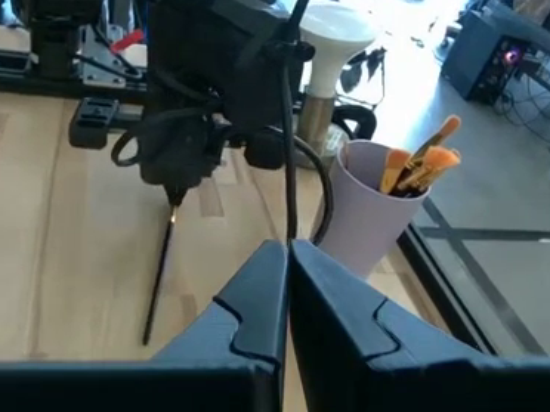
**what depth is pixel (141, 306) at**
1.2 ft

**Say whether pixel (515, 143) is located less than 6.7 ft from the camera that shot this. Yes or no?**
no

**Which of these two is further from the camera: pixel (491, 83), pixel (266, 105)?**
pixel (491, 83)

